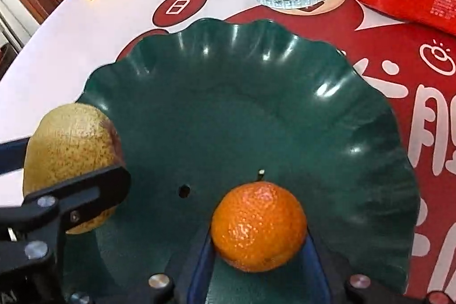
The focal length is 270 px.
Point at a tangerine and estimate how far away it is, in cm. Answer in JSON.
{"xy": [259, 226], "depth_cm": 9.8}
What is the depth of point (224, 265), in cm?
13.1
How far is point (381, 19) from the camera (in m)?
0.188
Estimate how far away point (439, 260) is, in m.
0.120
